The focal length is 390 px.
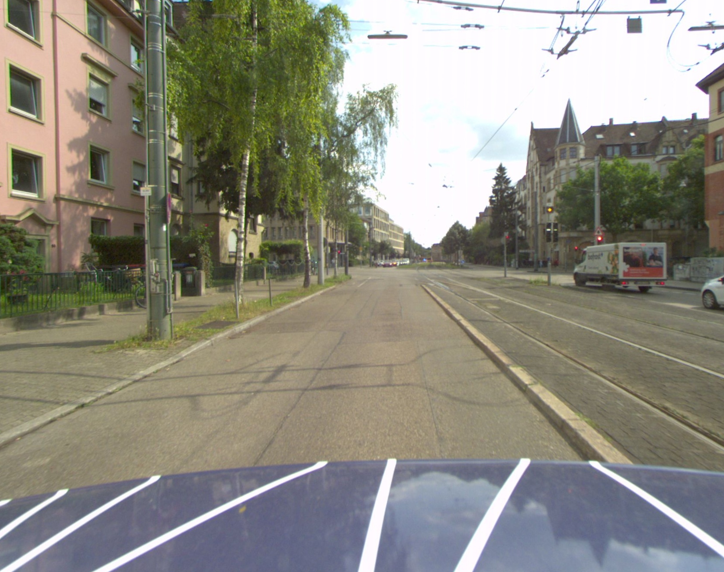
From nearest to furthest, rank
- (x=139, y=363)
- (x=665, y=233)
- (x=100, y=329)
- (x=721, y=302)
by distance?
1. (x=139, y=363)
2. (x=100, y=329)
3. (x=721, y=302)
4. (x=665, y=233)

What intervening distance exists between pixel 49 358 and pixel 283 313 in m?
6.44

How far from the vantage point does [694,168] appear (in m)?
37.4

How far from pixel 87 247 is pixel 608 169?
4440cm

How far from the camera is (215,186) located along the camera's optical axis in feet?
70.7

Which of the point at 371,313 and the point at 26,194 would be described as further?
the point at 26,194

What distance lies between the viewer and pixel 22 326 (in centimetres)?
873

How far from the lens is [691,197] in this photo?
1717 inches

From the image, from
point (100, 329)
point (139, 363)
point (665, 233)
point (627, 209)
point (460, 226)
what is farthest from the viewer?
point (460, 226)

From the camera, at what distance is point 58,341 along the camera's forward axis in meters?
8.36

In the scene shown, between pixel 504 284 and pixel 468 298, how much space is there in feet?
28.1

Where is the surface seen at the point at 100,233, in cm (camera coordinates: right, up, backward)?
(-1233, 254, -1974)

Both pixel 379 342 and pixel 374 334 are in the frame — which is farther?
pixel 374 334

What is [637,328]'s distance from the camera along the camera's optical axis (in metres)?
8.33

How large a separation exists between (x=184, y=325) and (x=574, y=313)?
10.2 m

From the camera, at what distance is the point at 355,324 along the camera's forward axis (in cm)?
1028

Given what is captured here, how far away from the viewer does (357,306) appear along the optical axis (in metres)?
14.4

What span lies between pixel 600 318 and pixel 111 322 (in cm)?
1238

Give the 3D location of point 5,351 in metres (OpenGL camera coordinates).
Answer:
(-6.22, -1.12, -7.57)

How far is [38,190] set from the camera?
1608cm

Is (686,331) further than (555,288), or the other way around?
(555,288)

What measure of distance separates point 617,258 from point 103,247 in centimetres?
2164

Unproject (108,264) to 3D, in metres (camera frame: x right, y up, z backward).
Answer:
(-10.20, 0.94, -16.95)
